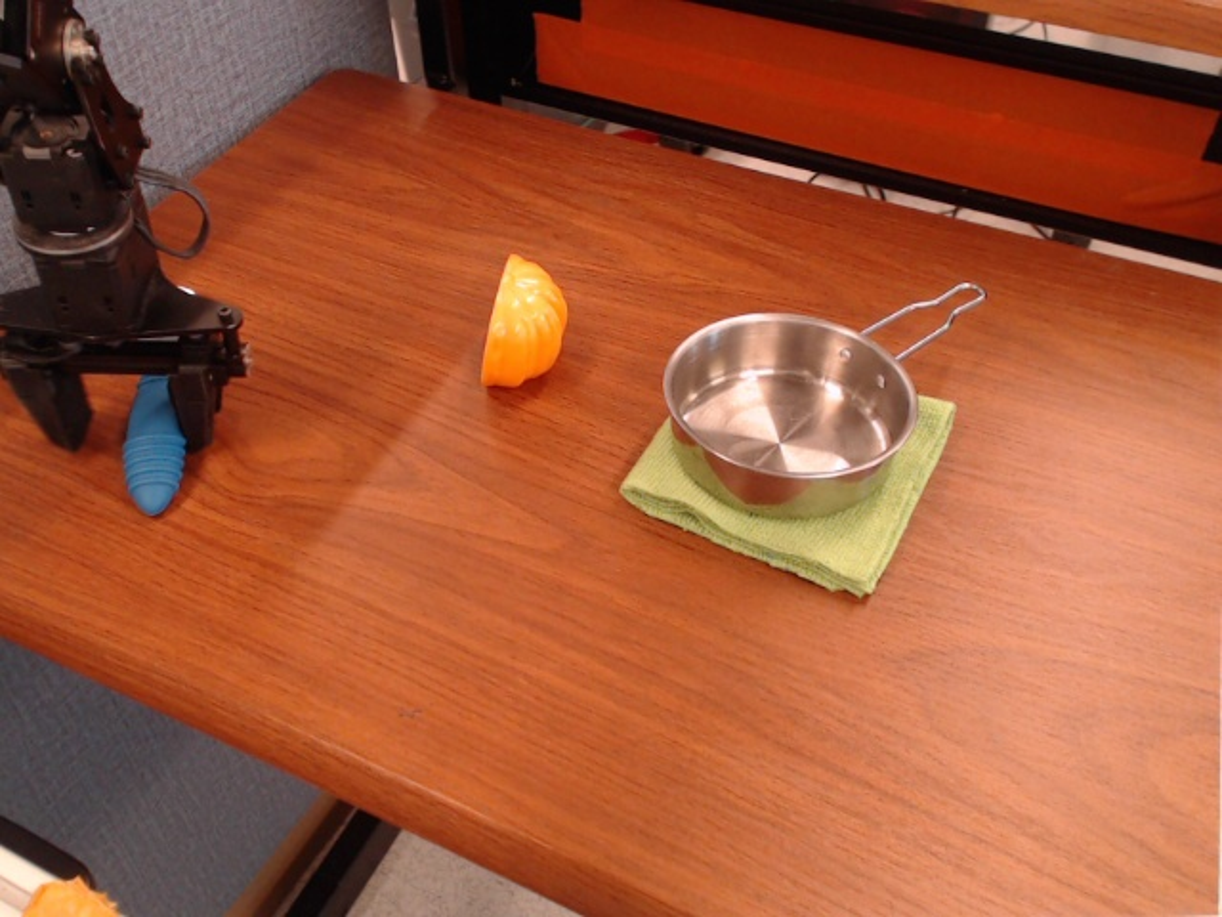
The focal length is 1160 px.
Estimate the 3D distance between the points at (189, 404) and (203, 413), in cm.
0.7
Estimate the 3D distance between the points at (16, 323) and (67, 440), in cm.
5.9
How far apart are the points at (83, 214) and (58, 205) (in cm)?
0.8
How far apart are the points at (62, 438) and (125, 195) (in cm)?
11.1
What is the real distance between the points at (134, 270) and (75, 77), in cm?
9.2
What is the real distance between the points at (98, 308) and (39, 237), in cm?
3.5
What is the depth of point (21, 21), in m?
0.331
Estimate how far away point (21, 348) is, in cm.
44.8
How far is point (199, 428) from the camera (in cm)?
47.5
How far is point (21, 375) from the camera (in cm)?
44.6
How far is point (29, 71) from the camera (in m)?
0.329
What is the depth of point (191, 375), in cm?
45.1
